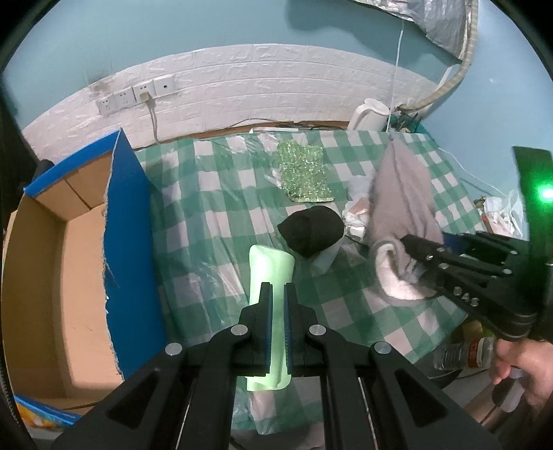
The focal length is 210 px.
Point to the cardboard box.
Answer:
(52, 277)

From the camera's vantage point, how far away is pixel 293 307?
9.7 centimetres

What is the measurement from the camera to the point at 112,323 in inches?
3.78

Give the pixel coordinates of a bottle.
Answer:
(463, 353)

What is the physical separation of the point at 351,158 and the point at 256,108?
0.62 m

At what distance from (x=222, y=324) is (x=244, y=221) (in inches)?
4.92

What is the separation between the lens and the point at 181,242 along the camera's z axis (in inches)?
9.29

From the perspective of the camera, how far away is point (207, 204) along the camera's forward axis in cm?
25.3

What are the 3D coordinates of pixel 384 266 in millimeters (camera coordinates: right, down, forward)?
(99, 30, 173)

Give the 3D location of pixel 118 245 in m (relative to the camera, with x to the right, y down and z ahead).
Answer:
(-0.128, 0.010, 0.139)

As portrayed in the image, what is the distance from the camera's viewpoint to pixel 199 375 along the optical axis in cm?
5.4

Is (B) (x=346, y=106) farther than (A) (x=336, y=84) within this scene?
Yes

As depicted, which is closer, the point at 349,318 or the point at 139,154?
the point at 349,318

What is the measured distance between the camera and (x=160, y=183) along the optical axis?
277 millimetres

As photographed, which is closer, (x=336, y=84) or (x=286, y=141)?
(x=286, y=141)

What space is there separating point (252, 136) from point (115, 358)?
33.4cm

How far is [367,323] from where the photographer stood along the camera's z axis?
0.23 m

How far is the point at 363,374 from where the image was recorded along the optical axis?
0.06 metres

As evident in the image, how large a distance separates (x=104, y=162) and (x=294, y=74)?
75.6 centimetres
